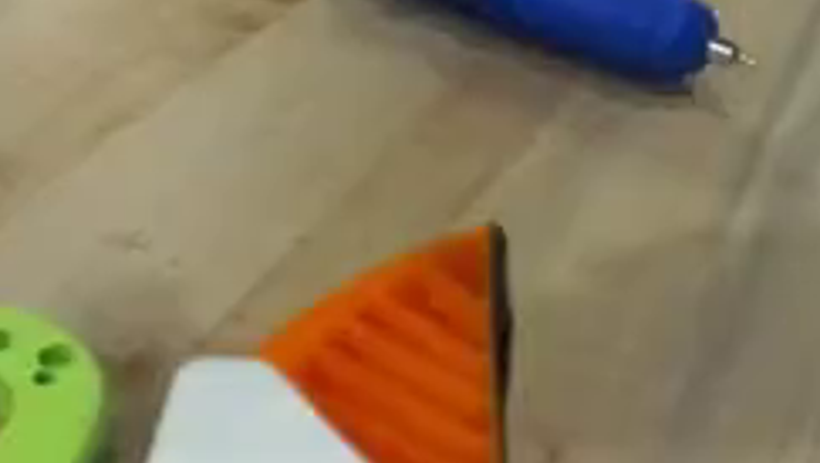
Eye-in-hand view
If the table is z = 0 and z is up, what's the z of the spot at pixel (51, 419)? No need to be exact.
about 2 centimetres
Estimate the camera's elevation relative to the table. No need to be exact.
about 28 centimetres
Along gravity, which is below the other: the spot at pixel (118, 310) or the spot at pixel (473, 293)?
the spot at pixel (118, 310)
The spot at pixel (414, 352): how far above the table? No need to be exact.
about 19 centimetres
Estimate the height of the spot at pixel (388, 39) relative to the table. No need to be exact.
about 0 centimetres
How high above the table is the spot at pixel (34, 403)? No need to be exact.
about 2 centimetres
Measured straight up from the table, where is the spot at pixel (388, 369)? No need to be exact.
about 19 centimetres
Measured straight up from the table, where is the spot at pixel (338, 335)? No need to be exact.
about 19 centimetres
